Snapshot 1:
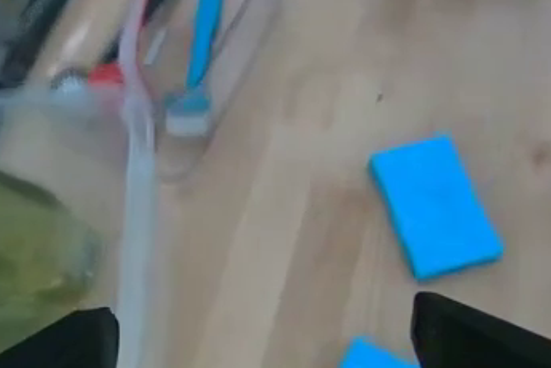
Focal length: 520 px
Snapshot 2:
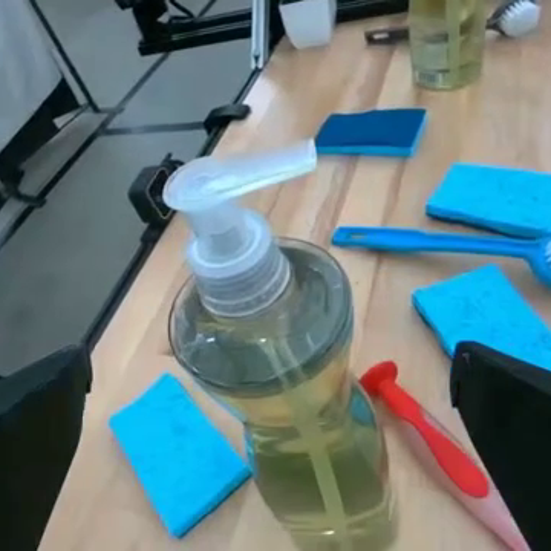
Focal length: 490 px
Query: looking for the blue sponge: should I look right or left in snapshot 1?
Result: right
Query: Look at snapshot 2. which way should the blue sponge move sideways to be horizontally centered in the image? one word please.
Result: right
